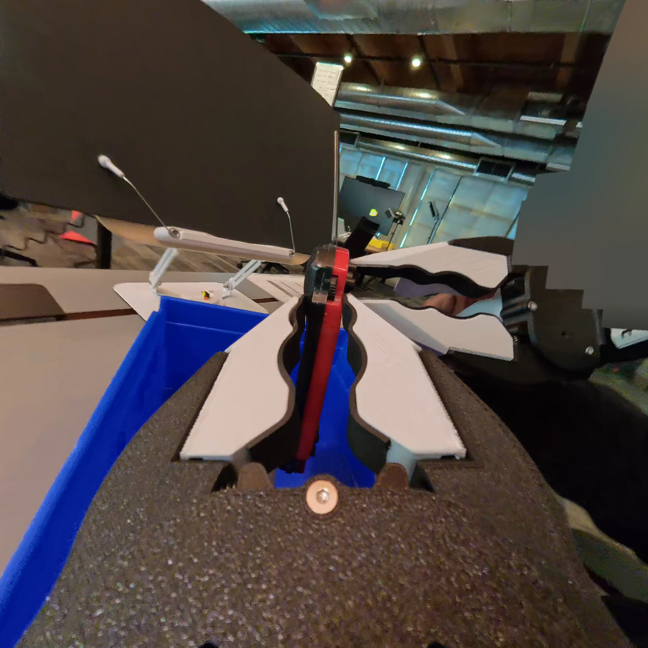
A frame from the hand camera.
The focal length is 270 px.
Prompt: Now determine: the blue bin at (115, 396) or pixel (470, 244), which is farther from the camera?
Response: I'd go with pixel (470, 244).

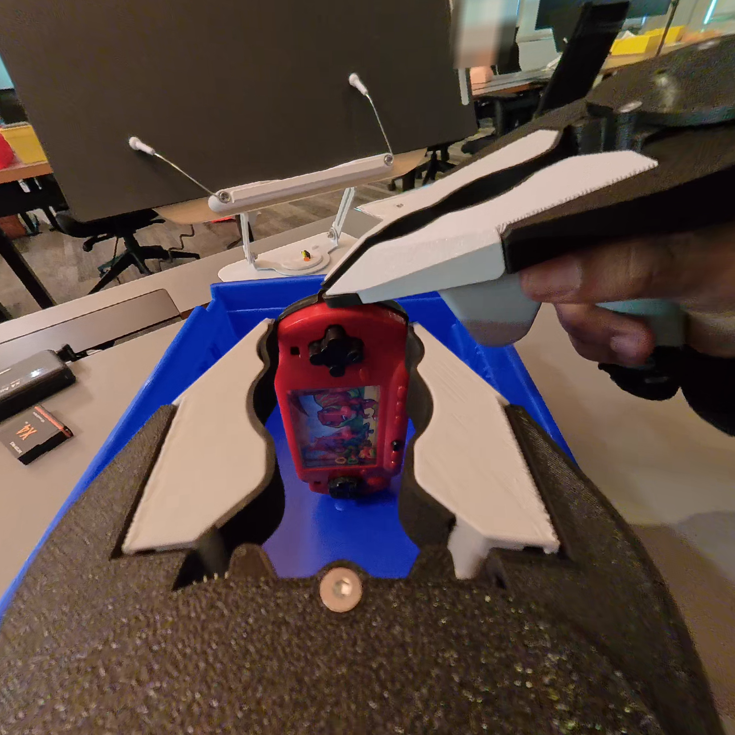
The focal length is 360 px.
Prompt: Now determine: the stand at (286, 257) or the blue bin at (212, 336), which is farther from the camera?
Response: I'd go with the stand.

